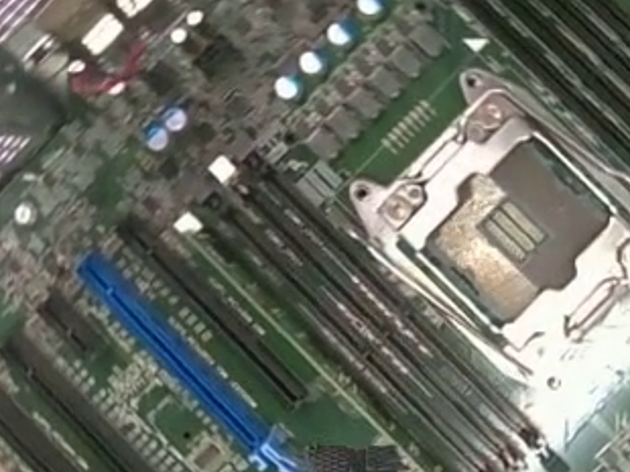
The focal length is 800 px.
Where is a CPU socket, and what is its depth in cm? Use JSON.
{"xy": [509, 220], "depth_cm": 28.0}
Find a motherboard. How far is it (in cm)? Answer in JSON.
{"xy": [401, 184], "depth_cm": 28.2}
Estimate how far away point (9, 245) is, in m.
0.295
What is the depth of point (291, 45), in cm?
28.9
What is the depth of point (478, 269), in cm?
28.0
